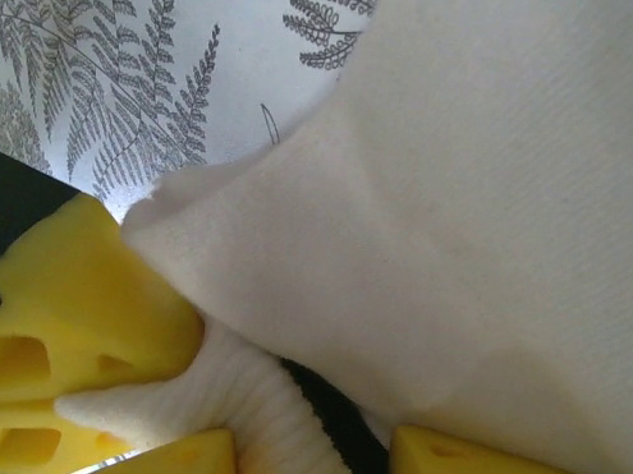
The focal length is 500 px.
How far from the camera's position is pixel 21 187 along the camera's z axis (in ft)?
0.318

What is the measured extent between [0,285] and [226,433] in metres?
0.044

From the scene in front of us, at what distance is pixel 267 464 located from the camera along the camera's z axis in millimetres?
84

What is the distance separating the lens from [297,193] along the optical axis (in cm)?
8.8

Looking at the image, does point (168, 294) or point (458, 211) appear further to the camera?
point (168, 294)

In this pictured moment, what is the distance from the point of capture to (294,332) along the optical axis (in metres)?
0.090

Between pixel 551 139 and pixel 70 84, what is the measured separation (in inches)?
5.86

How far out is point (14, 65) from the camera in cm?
19.0

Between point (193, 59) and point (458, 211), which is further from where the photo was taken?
point (193, 59)

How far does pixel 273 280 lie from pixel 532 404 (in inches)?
1.84

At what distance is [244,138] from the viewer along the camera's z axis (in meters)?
0.105

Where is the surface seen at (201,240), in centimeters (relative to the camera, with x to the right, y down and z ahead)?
(-2.1, 0.1, 9.0)

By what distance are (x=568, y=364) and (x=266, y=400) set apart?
1.92 inches

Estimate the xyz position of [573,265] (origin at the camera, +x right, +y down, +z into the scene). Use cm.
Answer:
(3.3, 0.4, 6.5)

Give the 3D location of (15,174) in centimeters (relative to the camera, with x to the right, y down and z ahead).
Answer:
(-6.1, -1.3, 10.1)

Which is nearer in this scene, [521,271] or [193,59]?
[521,271]

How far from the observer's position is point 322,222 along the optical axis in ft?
0.287

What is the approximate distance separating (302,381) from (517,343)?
0.038m

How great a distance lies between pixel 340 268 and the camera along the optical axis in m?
0.087

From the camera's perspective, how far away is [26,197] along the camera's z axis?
94 millimetres

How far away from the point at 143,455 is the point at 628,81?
0.274 ft
